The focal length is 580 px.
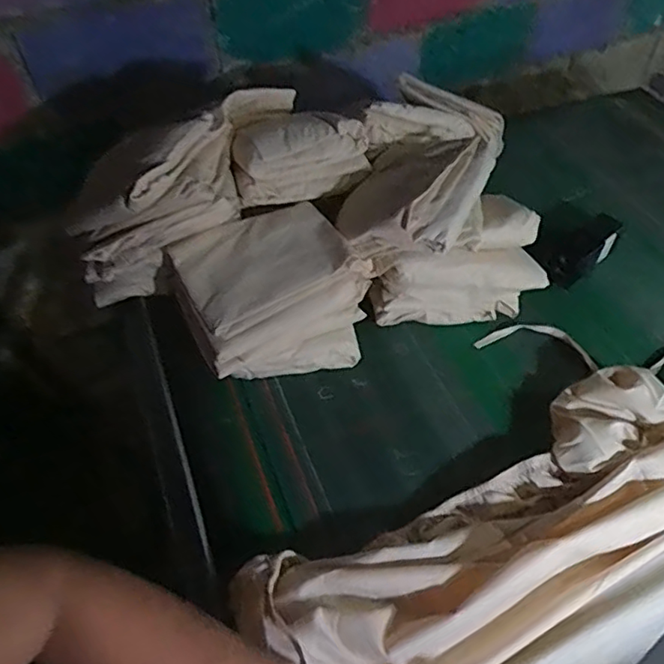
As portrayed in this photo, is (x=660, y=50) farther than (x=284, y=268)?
Yes

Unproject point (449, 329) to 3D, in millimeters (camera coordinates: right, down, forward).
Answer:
(181, -4, 893)

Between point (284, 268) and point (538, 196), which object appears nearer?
point (284, 268)

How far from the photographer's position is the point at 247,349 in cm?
77.6

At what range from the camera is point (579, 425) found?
705 millimetres

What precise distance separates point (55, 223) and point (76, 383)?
0.663 metres

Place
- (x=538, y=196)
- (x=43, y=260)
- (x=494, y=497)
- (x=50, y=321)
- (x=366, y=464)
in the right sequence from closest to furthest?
(x=494, y=497) < (x=366, y=464) < (x=538, y=196) < (x=43, y=260) < (x=50, y=321)

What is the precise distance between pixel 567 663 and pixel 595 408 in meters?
0.300

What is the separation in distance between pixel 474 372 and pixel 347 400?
19.4 cm

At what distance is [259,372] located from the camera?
2.664 feet

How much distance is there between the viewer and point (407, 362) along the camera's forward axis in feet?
2.768

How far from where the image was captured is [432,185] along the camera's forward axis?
2.589 ft

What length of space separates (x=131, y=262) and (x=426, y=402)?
48.3cm

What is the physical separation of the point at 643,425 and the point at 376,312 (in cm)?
39.1

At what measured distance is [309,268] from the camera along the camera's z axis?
814 millimetres

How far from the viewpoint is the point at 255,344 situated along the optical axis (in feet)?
2.558

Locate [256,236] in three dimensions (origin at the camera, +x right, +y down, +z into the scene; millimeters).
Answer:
(-113, -143, 869)

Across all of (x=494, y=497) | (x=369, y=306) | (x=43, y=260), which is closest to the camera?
(x=494, y=497)

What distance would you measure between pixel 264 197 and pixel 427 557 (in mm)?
571

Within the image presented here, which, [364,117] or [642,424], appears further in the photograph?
[364,117]

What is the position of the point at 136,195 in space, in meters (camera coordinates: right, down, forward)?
(-0.268, -0.186, 0.790)

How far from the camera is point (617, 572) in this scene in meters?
0.614

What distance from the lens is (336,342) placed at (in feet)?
2.699
